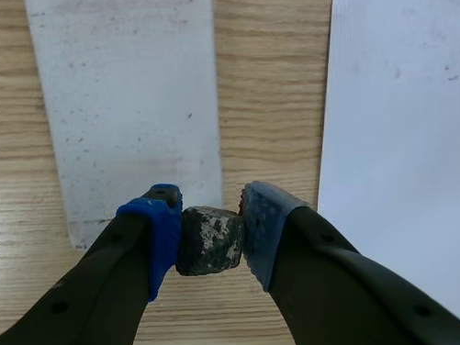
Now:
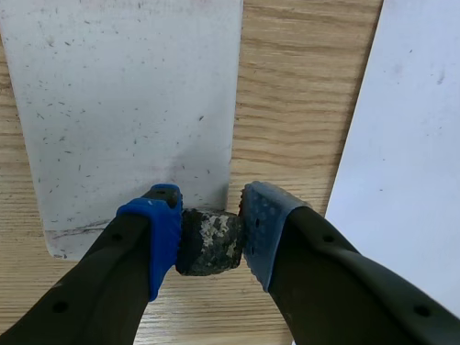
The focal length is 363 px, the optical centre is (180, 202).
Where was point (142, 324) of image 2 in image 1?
[157, 328]
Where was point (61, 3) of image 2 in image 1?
[78, 35]
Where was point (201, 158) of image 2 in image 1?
[194, 150]
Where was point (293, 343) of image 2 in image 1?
out of view
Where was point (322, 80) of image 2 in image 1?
[293, 83]
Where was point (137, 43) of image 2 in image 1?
[134, 60]
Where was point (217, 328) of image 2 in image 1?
[231, 331]
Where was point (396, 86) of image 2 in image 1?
[359, 83]
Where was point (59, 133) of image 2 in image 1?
[78, 135]
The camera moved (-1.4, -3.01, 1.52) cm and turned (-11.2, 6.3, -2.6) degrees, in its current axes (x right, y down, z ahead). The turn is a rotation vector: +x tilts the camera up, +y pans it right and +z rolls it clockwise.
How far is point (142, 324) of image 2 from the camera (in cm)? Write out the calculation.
Same point in image 1: (157, 328)
Lens distortion: small
With the camera's turn undone = (157, 328) rotated by (11.2, -6.3, 2.6) degrees = (114, 252)
Shift in y = 252 - 324 = -72 px
Pixels from centre = 252 - 202 = 50 px
Depth = (focal length * move down - pixels from centre * move ahead) / shift = (363 * (-3.01) - 50 * 1.52) / (-72) = (-1092.63 - 76) / (-72) = -1168.63 / (-72) = 16.2 cm
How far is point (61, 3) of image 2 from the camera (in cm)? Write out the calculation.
Same point in image 1: (78, 35)
Lens distortion: small
With the camera's turn undone = (78, 35) rotated by (11.2, -6.3, 2.6) degrees = (28, -77)
Shift in y = -77 - 3 = -80 px
Pixels from centre = -77 - 202 = -279 px
Depth = (focal length * move down - pixels from centre * move ahead) / shift = (363 * (-3.01) - (-279) * 1.52) / (-80) = (-1092.63 - (-424.08)) / (-80) = -668.55 / (-80) = 8.4 cm
